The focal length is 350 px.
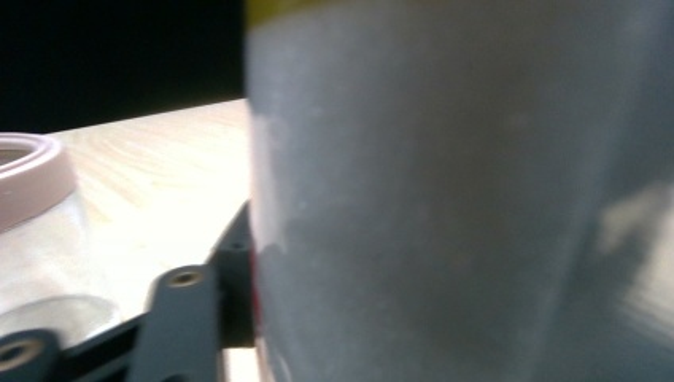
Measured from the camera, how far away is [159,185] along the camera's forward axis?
33.9 cm

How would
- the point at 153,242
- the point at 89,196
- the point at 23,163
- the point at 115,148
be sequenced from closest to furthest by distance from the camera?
1. the point at 23,163
2. the point at 153,242
3. the point at 89,196
4. the point at 115,148

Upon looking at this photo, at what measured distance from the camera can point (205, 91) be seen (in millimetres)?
905

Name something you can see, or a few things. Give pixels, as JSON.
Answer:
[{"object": "pouch", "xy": [444, 198]}]

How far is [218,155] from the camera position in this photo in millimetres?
409

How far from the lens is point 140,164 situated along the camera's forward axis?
1.272ft

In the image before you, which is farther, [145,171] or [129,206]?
[145,171]

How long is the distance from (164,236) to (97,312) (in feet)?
0.363

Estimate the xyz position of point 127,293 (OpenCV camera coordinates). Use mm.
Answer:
(-121, 60, 199)

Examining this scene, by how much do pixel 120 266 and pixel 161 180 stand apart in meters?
0.143

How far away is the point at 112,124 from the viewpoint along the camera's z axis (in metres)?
0.546

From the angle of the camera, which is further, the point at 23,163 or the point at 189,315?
the point at 23,163

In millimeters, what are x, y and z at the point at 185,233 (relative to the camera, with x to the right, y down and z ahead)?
(-113, 32, 257)

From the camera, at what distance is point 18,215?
0.112m

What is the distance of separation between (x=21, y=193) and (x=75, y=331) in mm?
63

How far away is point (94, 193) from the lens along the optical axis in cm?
32.7

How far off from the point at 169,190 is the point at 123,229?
0.069 m

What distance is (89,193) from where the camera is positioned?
1.073ft
